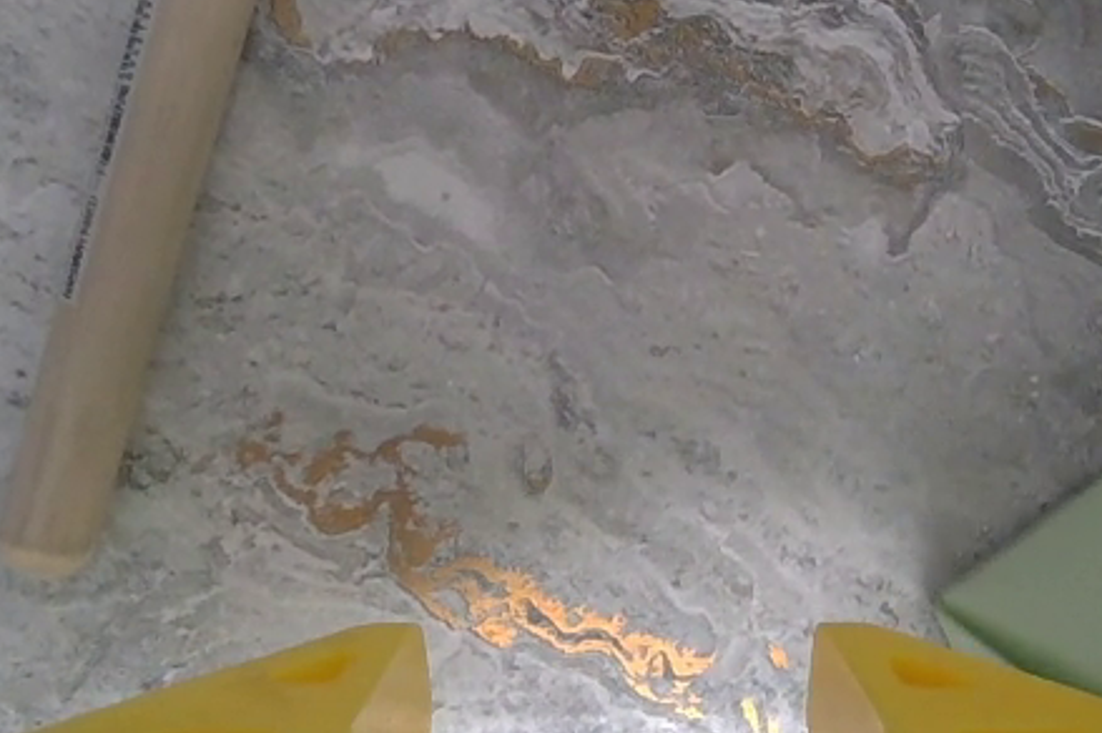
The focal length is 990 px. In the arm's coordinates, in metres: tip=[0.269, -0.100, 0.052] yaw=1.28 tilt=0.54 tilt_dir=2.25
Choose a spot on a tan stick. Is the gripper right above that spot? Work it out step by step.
Tan stick: at (166, 131)
Where the gripper would land: (520, 569)
Gap right in the picture ≈ -0.041 m
Gap up in the picture ≈ 0.054 m
Picture right, in the arm's axes = (cos(yaw), sin(yaw)) = (cos(1.28), sin(1.28)) = (0.287, 0.958)
Picture up, in the arm's axes = (-sin(yaw), cos(yaw)) = (-0.958, 0.287)
Move = gap right × picture right + gap up × picture up = -0.041 × (0.287, 0.958) + 0.054 × (-0.958, 0.287) = (-0.063, -0.024) m
Goal = tip + move = (0.269, -0.100) + (-0.063, -0.024) = (0.206, -0.124) m
Length of the move = √((-0.063)² + (-0.024)²) = 0.067 m
Lined up (within 0.02 m)? 0.067 ≥ 0.02, so no
